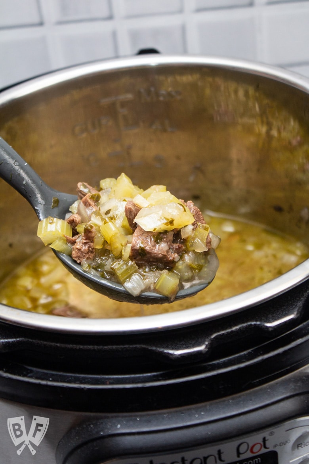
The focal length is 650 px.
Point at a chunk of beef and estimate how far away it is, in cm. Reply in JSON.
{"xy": [153, 248], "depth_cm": 30.4}
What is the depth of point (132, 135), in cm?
44.5
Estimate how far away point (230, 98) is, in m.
0.420
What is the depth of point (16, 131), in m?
0.405
